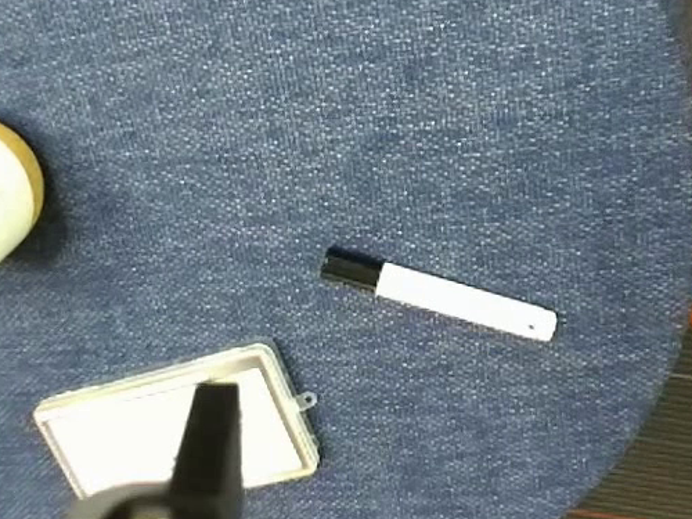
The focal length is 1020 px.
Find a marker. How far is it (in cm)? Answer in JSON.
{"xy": [353, 269], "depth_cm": 60.3}
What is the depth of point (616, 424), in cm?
63.1
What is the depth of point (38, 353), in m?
0.66
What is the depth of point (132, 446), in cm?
67.1
